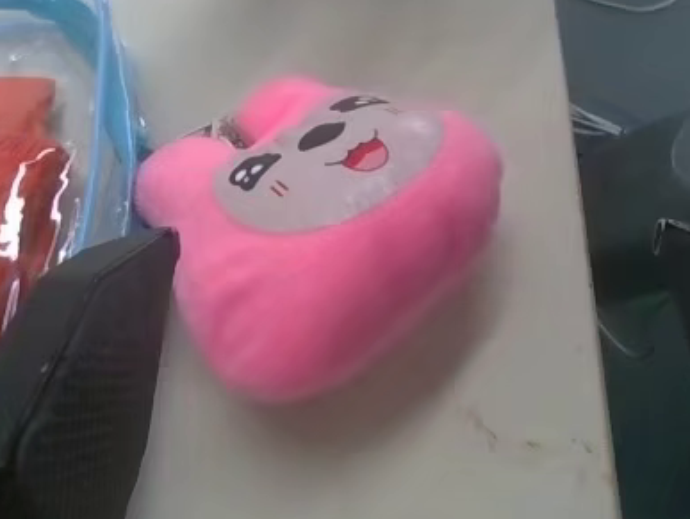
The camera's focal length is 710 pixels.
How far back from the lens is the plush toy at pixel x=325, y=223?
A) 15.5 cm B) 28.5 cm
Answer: A)
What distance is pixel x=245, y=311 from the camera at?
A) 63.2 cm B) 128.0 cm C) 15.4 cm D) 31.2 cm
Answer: C)
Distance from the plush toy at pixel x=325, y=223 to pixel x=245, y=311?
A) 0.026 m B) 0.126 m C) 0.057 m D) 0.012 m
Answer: A)
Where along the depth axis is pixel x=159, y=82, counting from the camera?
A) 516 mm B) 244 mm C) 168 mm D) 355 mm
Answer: B)
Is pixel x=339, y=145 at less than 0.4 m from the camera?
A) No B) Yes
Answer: B)
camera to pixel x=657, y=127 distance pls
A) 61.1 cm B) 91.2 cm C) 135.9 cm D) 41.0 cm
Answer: D)
